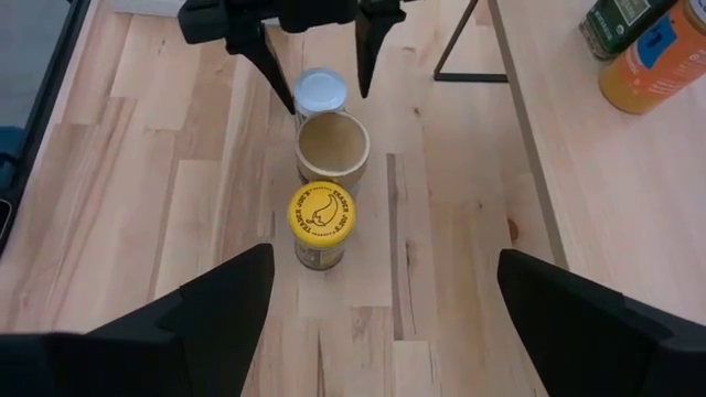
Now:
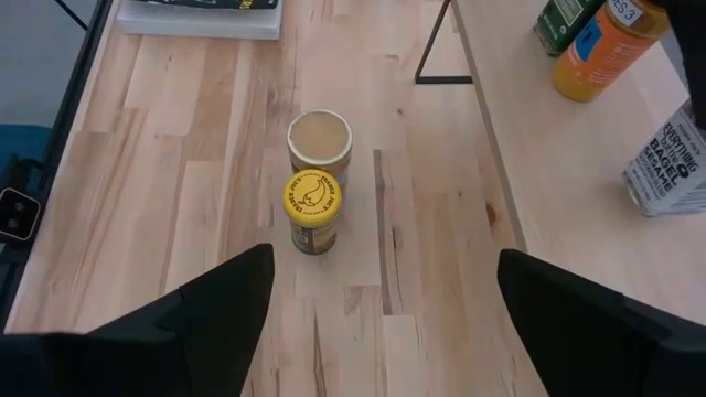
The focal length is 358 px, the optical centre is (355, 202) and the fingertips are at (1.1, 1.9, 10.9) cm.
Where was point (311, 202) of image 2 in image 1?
[321, 221]
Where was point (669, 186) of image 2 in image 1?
out of view
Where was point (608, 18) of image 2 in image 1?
[687, 18]
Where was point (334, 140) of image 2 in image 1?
[349, 149]
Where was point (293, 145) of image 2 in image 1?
[302, 152]
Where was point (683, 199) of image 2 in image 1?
out of view
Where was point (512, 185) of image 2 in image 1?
[553, 200]
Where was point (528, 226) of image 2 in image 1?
[570, 246]
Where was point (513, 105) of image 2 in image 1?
[557, 114]
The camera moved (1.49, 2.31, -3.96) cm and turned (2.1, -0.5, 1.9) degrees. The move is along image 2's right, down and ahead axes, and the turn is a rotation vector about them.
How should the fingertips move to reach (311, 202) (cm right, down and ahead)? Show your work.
In image 1: (321, 221)
Lens distortion: small
Without the rotation = (321, 221) rotated by (-2.1, 0.5, -1.9) degrees = (325, 235)
Shift in y = 235 - 202 = 33 px
Pixels from centre = 235 - 202 = 33 px
Depth = (focal length * move down - pixels from centre * move ahead) / shift = (358 * 2.31 - 33 * (-3.96)) / 33 = (826.98 - (-130.68)) / 33 = 957.66 / 33 = 29.0 cm
Right of the camera = (x - centre x) * depth / focal length = (311 - 355) * 29.0 / 358 = -3.6 cm
Down from the camera = (y - centre y) * depth / focal length = (202 - 202) * 29.0 / 358 = 0.0 cm
From the fingertips = (right, down, depth) - fingertips = (-3.6, 0.0, 29.0) - (1.1, 1.9, 10.9) = (-4.7, -1.9, 18.1) cm
Would the fingertips close on that exact spot? no
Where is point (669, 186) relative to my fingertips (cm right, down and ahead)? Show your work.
In image 1: out of view, so can't triangulate
Estimated depth ≈ 23.2 cm
Right of the camera ≈ 20.6 cm
Down from the camera ≈ -1.1 cm
From the fingertips = (right, down, depth) - fingertips = (20.6, -1.1, 23.2) - (1.1, 1.9, 10.9) = (19.5, -3.0, 12.3) cm
Would the fingertips close on that exact spot? no
